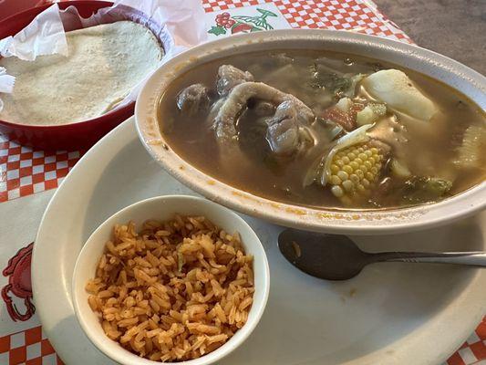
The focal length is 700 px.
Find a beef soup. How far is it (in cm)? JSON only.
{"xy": [325, 130], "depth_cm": 45.9}
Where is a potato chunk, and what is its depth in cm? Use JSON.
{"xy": [399, 93], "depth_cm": 47.2}
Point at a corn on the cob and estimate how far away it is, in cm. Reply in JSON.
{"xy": [355, 171], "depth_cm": 42.6}
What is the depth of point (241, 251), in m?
0.395
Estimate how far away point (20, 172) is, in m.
0.504
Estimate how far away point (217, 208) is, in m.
0.405
